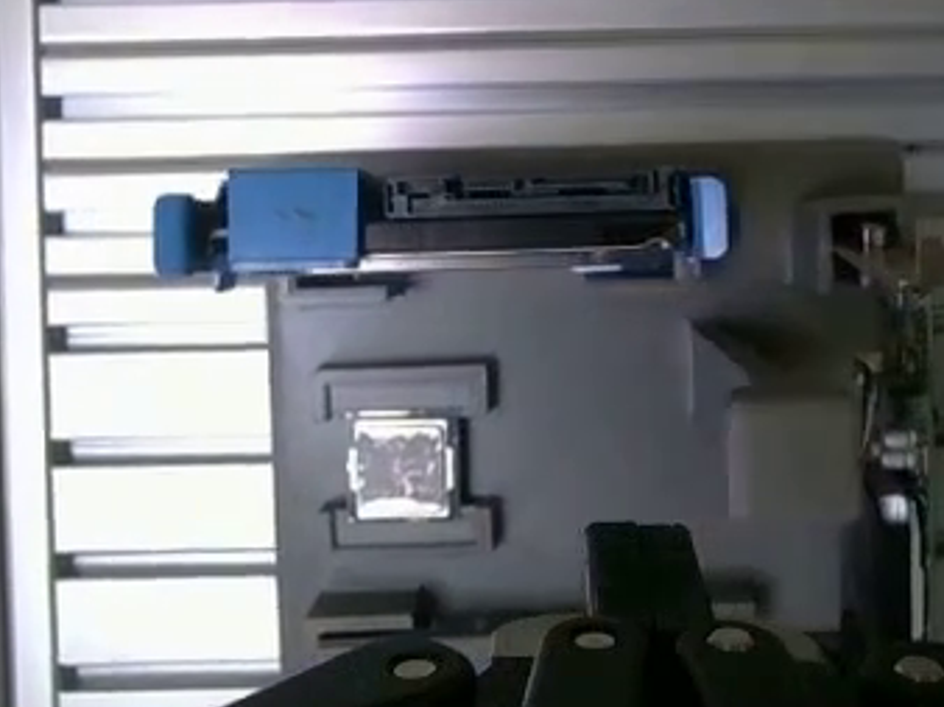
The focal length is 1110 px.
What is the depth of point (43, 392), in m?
0.38
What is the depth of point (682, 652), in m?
0.11
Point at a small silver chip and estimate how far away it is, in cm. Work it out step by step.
Position in the image: (400, 451)
Edges: (347, 466), (456, 466)
Size in pixels = 456 - 347 = 109 px
Real size ~ 3.5 cm
Distance from the camera = focal length * real size / size in pixels = 1110 * 3.5 / 109 = 35.6 cm
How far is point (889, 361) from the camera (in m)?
0.32
